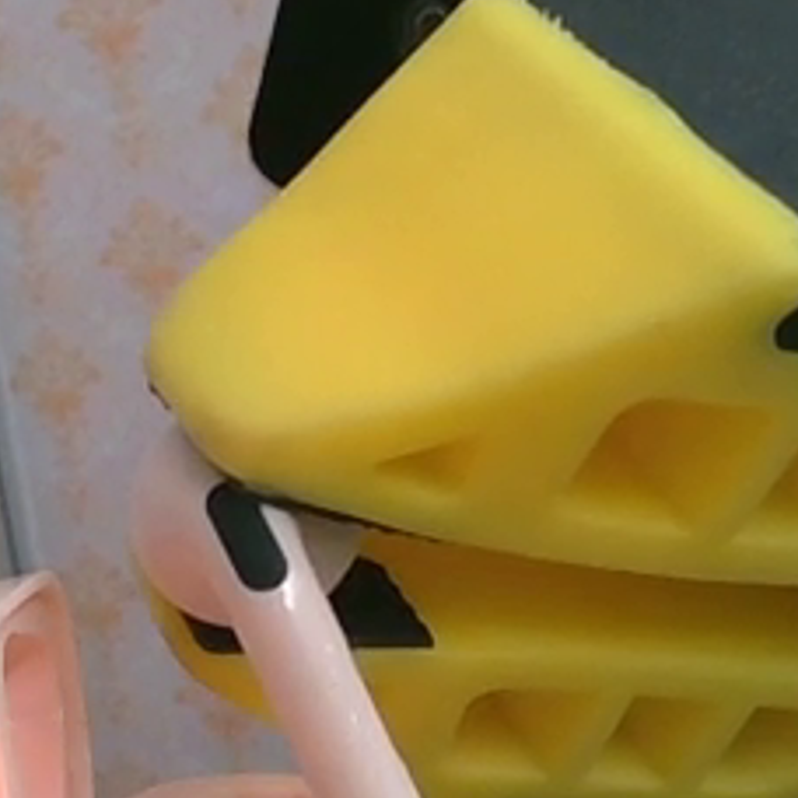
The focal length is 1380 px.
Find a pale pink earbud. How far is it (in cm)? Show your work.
Location: (302, 670)
Edges: (163, 434), (397, 753)
Apparent size = sqrt((397 - 163)^2 + (753 - 434)^2) = 396 px
Physical size ≈ 2.6 cm
Depth = focal length * physical size / apparent size = 1380 * 2.6 / 396 = 9.1 cm
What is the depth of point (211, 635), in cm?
9.3
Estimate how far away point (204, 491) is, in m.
0.087
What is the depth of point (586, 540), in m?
0.090
